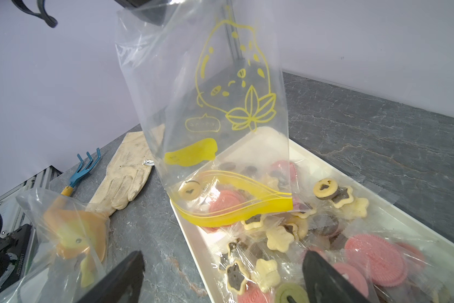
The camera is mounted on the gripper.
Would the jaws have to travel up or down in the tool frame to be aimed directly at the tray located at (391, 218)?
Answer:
Down.
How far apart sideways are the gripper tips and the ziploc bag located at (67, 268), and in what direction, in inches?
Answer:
Left: 9.4 inches.
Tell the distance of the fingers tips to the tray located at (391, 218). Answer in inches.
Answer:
8.6 inches.
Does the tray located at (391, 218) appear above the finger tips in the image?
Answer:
Yes.
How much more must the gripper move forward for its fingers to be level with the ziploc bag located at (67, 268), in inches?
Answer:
4.6 inches.
